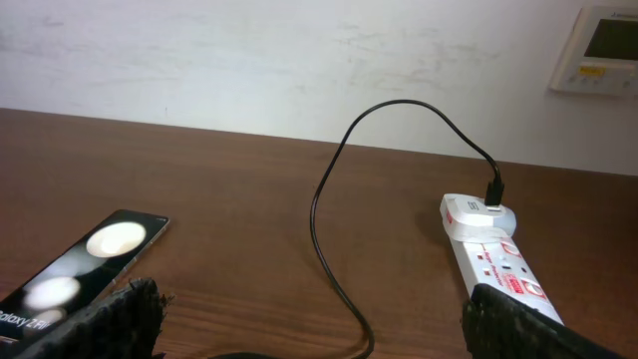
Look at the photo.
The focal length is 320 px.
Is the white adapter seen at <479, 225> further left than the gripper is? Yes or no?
no
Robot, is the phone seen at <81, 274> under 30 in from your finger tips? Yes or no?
yes
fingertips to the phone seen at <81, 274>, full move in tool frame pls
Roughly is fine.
left by 0.22 m, down by 0.14 m and forward by 0.16 m
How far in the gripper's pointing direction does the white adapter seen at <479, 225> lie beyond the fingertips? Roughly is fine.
0.22 m
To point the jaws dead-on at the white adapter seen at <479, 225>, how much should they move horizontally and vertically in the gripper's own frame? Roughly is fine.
right by 0.17 m and down by 0.12 m
